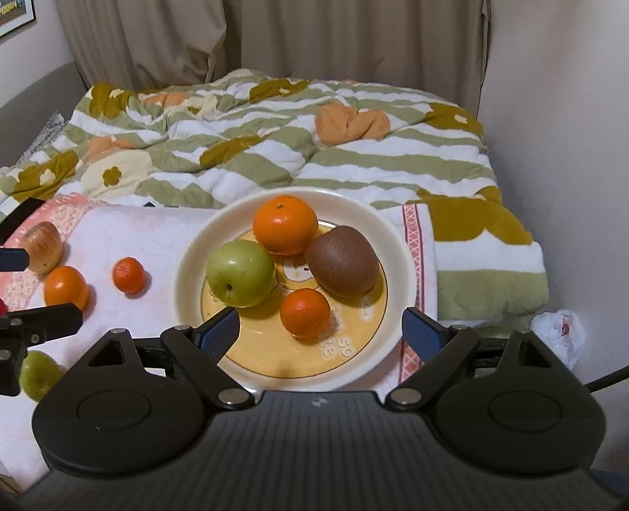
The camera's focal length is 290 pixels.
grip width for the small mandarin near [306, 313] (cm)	3.7
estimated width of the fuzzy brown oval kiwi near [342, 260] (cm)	5.2
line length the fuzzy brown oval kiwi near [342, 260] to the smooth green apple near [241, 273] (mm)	78
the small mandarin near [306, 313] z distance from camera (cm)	20.3
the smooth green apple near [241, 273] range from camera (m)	0.211
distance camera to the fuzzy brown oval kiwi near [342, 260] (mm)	229
